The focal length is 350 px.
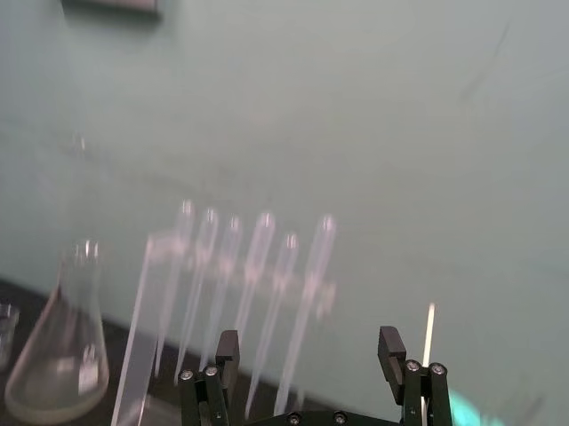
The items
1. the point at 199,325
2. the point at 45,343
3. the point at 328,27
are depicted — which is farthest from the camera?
the point at 199,325

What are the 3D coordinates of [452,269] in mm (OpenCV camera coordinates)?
(293, 91, 622)

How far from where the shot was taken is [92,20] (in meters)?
0.734

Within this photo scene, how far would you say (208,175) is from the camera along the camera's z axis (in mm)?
713

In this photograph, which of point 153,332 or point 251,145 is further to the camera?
point 251,145

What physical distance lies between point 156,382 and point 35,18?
83.9cm

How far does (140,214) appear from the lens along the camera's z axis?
761 millimetres

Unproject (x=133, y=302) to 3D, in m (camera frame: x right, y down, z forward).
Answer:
(-0.350, 0.190, 0.791)

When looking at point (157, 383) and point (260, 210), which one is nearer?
point (157, 383)

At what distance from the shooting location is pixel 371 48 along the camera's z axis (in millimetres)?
615

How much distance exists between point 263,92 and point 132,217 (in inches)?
15.50

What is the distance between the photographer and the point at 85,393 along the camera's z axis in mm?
323

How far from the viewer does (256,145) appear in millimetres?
683

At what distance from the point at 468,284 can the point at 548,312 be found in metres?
0.135

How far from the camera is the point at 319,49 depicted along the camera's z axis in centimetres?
63.6

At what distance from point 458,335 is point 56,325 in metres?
0.620

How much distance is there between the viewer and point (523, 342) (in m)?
0.607

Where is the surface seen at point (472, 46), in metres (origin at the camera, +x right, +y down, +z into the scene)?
(0.306, -0.287, 0.576)

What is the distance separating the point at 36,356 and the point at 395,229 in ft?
1.782

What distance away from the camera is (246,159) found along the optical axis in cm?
69.1

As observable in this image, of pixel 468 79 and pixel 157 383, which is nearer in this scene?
pixel 157 383

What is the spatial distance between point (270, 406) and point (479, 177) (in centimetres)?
49.2

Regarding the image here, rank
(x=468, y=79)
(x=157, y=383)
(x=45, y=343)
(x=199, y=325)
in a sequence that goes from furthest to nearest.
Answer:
(x=199, y=325) > (x=468, y=79) > (x=157, y=383) > (x=45, y=343)
